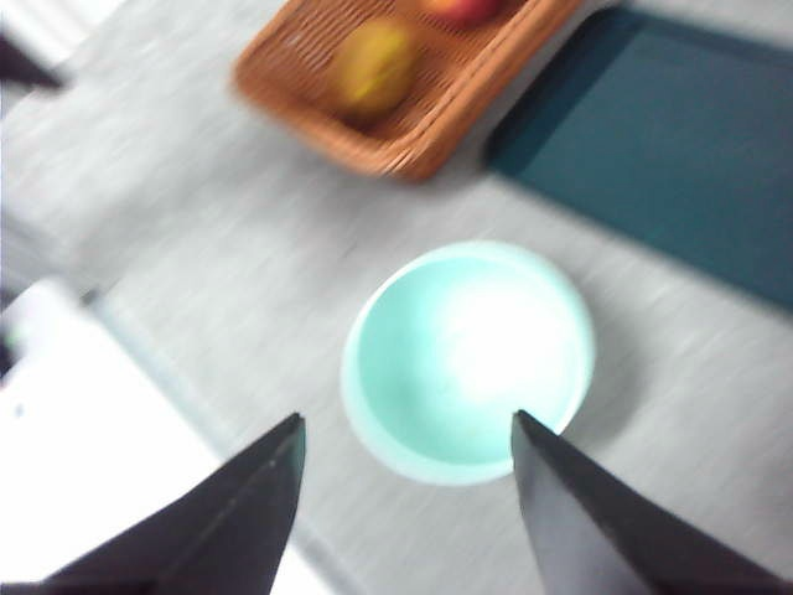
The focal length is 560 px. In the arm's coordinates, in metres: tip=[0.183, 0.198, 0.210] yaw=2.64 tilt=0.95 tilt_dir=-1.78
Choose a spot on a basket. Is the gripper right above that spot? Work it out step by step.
Basket: at (421, 124)
Spot straight below the gripper: (544, 535)
Error right in the picture: about -0.035 m
Error up in the picture: about 0.218 m
Picture right, in the arm's axes = (cos(yaw), sin(yaw)) = (cos(2.64), sin(2.64)) = (-0.877, 0.481)
Picture up, in the arm's axes = (-sin(yaw), cos(yaw)) = (-0.481, -0.877)
Move = error right * picture right + error up * picture up = -0.035 * (-0.877, 0.481) + 0.218 * (-0.481, -0.877) = (-0.074, -0.208) m
Target = tip + move = (0.183, 0.198) + (-0.074, -0.208) = (0.109, -0.010) m
Distance to move = sqrt((-0.074)^2 + (-0.208)^2) = 0.221 m
Lined up (within 0.02 m)? 0.221 >= 0.02, so no
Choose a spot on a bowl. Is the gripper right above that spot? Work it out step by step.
Bowl: at (468, 360)
Spot straight below the gripper: (544, 535)
Error right in the picture: about -0.031 m
Error up in the picture: about 0.095 m
Picture right, in the arm's axes = (cos(yaw), sin(yaw)) = (cos(2.64), sin(2.64)) = (-0.877, 0.481)
Picture up, in the arm's axes = (-sin(yaw), cos(yaw)) = (-0.481, -0.877)
Move = error right * picture right + error up * picture up = -0.031 * (-0.877, 0.481) + 0.095 * (-0.481, -0.877) = (-0.019, -0.098) m
Target = tip + move = (0.183, 0.198) + (-0.019, -0.098) = (0.164, 0.100) m
Distance to move = sqrt((-0.019)^2 + (-0.098)^2) = 0.100 m
Lined up (within 0.02 m)? 0.100 >= 0.02, so no
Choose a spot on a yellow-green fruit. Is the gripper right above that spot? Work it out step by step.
Yellow-green fruit: at (369, 65)
Spot straight below the gripper: (544, 535)
Error right in the picture: about -0.072 m
Error up in the picture: about 0.288 m
Picture right, in the arm's axes = (cos(yaw), sin(yaw)) = (cos(2.64), sin(2.64)) = (-0.877, 0.481)
Picture up, in the arm's axes = (-sin(yaw), cos(yaw)) = (-0.481, -0.877)
Move = error right * picture right + error up * picture up = -0.072 * (-0.877, 0.481) + 0.288 * (-0.481, -0.877) = (-0.075, -0.287) m
Target = tip + move = (0.183, 0.198) + (-0.075, -0.287) = (0.108, -0.089) m
Distance to move = sqrt((-0.075)^2 + (-0.287)^2) = 0.297 m
Lined up (within 0.02 m)? 0.297 >= 0.02, so no
